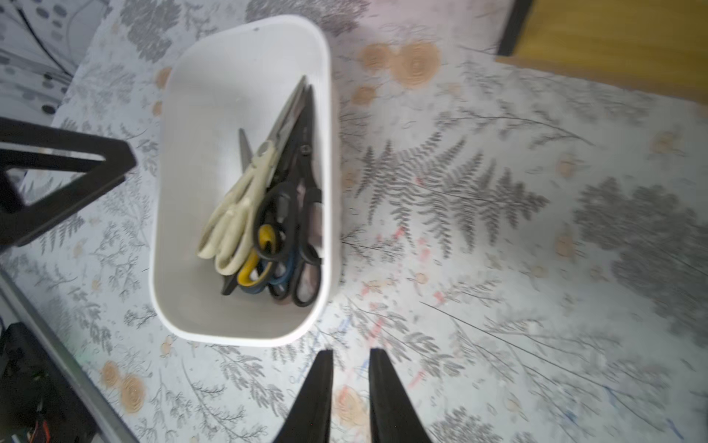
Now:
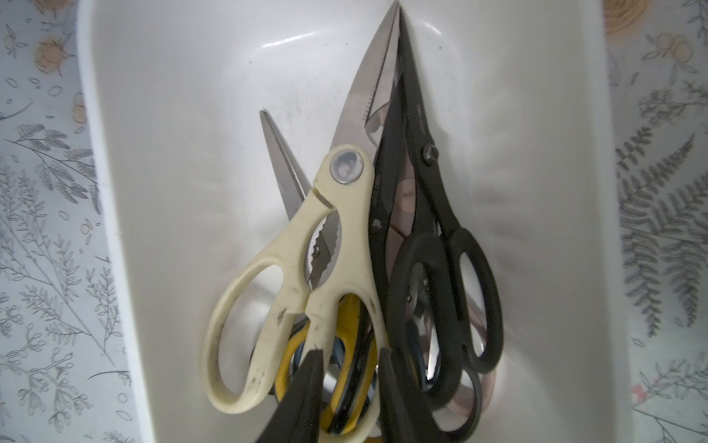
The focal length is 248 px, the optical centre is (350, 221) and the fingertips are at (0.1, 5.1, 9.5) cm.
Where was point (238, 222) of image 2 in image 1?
[220, 180]
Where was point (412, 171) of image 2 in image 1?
[296, 156]
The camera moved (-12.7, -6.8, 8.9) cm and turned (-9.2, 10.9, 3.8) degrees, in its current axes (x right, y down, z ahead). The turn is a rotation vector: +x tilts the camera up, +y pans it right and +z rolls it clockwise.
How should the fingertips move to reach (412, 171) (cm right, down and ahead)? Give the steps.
Same point in image 1: (296, 156)
Lens distortion: small
Corrected for the turn = (296, 156) rotated by (9.2, -10.9, -3.8) degrees = (232, 111)
Parallax in x = 232 − 412 = -180 px
Pixels from centre = 232 − 350 = -118 px
Depth = (focal length × move right − pixels from centre × move ahead) / parallax = (248 × (-12.7) − (-118) × 8.9) / (-180) = (-3149.6 − (-1050.2)) / (-180) = -2099.4 / (-180) = 11.7 cm
Right of the camera ≈ 2.9 cm
Down from the camera ≈ -2.2 cm
Offset = (right, down, depth) − fingertips = (2.9, -2.2, 11.7) − (0.1, 5.1, 9.5) = (2.8, -7.3, 2.2) cm
If I closed now, would that point be between the fingertips? no
